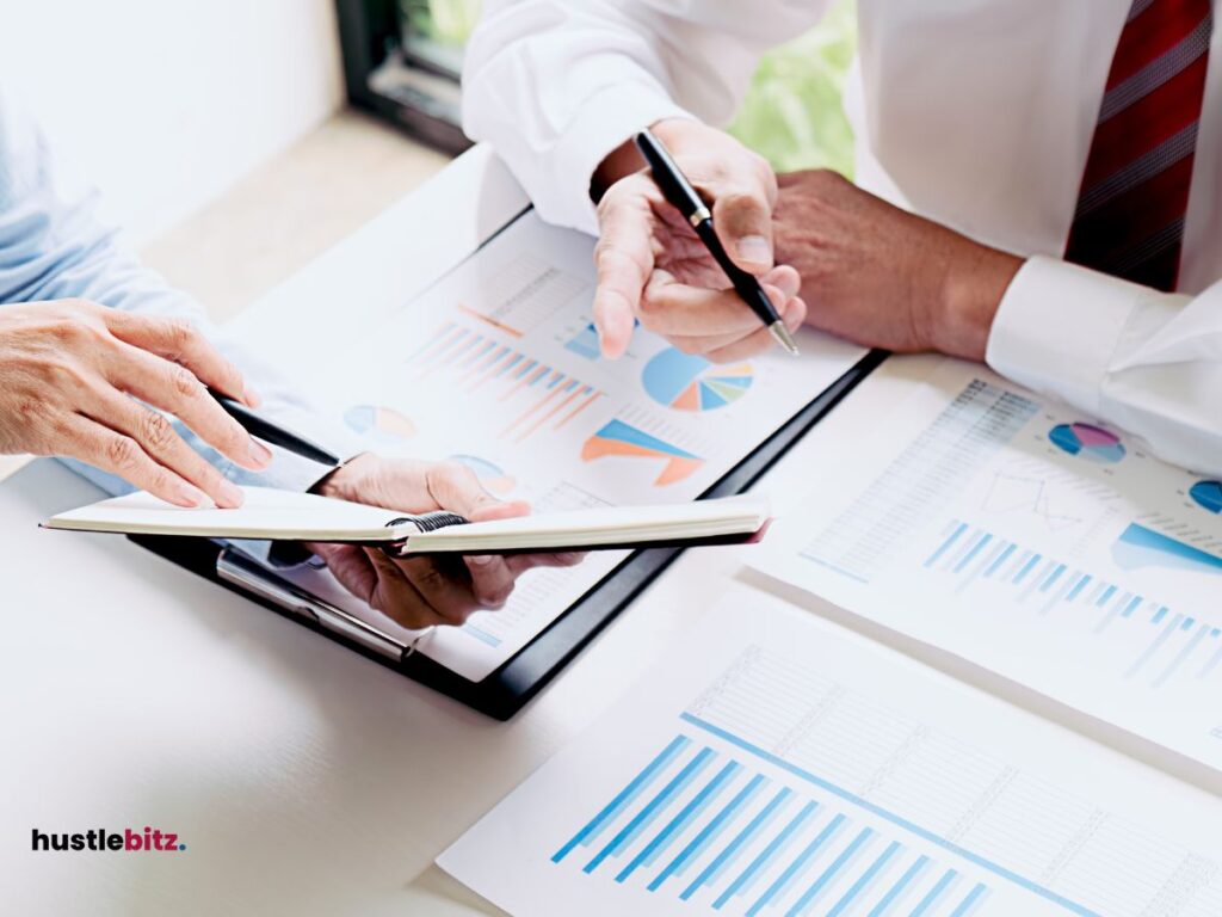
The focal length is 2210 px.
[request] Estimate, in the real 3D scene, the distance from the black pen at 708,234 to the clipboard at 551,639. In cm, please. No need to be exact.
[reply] Roughly 21 cm.
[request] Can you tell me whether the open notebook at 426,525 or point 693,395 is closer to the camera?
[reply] The open notebook at 426,525, I think.
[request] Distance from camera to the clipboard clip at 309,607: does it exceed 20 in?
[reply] yep
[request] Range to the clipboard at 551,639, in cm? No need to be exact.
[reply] Around 92 cm.
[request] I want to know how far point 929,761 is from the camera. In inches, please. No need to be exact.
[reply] Close to 34 in.
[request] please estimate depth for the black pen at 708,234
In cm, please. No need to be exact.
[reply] It's about 100 cm away.
